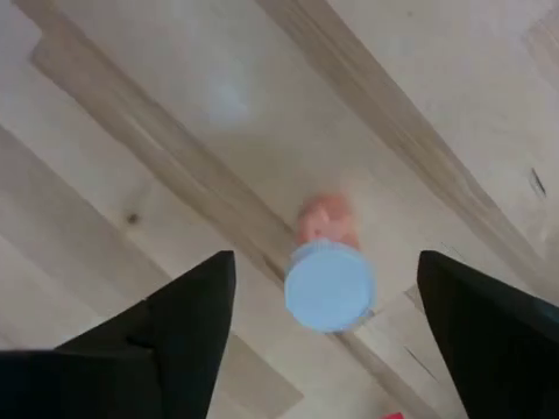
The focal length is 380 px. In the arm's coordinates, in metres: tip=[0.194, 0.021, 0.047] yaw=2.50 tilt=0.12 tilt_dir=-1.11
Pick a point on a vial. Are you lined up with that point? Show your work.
Vial: pixel (328, 279)
Where the gripper would land: (337, 273)
Gap right in the picture ≈ -0.003 m
Gap up in the picture ≈ -0.002 m
Picture right, in the arm's axes = (cos(yaw), sin(yaw)) = (cos(2.50), sin(2.50)) = (-0.801, 0.598)
Picture up, in the arm's axes = (-sin(yaw), cos(yaw)) = (-0.598, -0.801)
Move = gap right * picture right + gap up * picture up = -0.003 * (-0.801, 0.598) + (-0.002) * (-0.598, -0.801) = (0.004, 0.000) m
New position = tip + move = (0.194, 0.021) + (0.004, 0.000) = (0.198, 0.021) m
Distance to move = sqrt(0.004^2 + 0.000^2) = 0.004 m
Lined up (within 0.02 m)? 0.004 < 0.02, so yes
